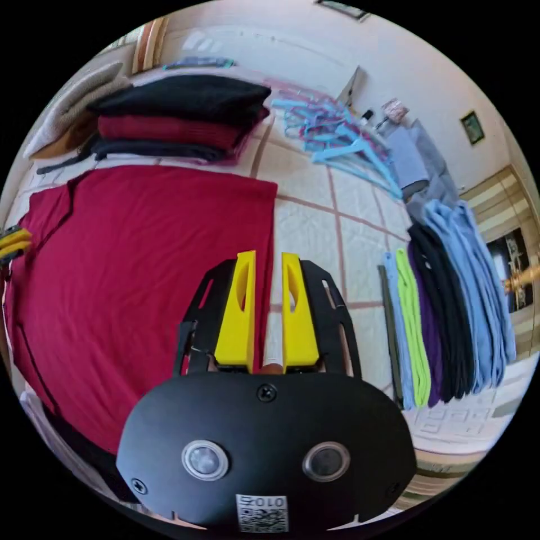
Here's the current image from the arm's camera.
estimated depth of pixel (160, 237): 7.3 inches.
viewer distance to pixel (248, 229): 9.2 inches.
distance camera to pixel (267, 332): 8.3 inches.
